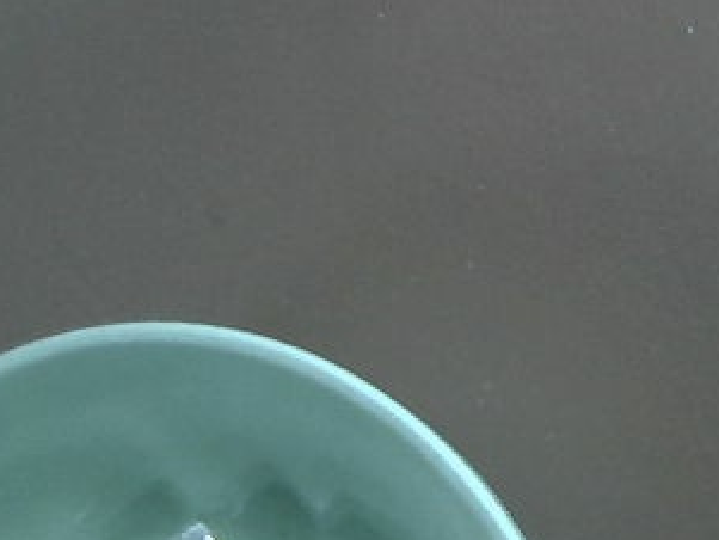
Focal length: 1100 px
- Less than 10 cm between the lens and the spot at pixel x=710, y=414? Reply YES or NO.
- NO
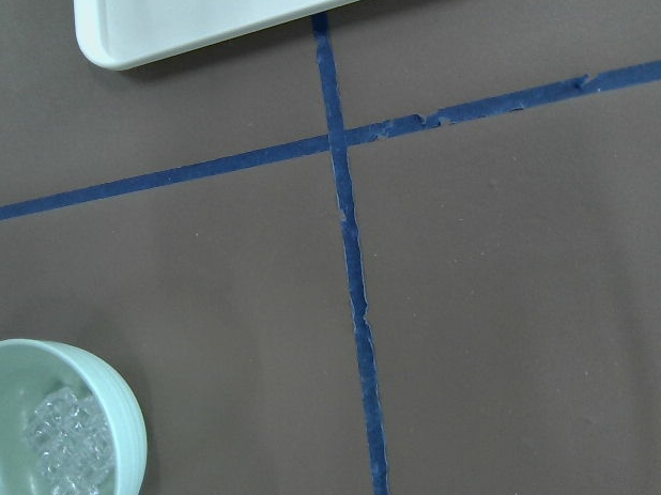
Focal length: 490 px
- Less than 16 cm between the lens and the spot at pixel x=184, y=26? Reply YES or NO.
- NO
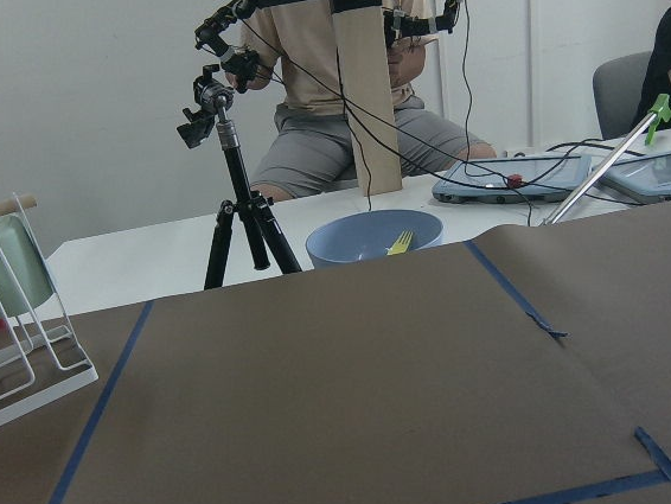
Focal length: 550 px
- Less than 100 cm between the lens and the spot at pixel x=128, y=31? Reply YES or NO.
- NO
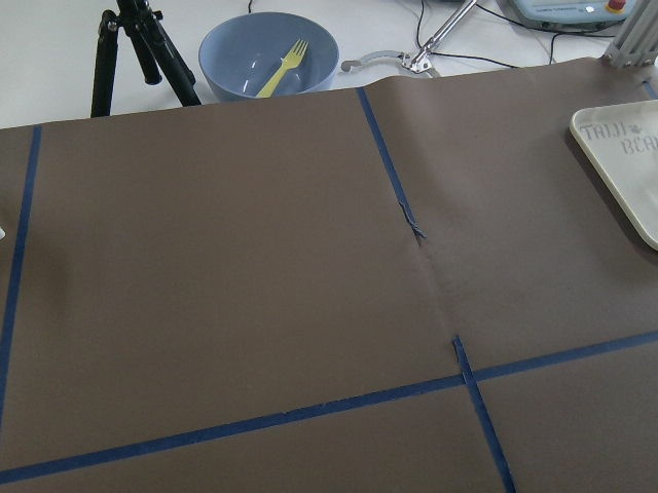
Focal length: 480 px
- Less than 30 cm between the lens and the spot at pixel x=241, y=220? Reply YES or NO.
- NO
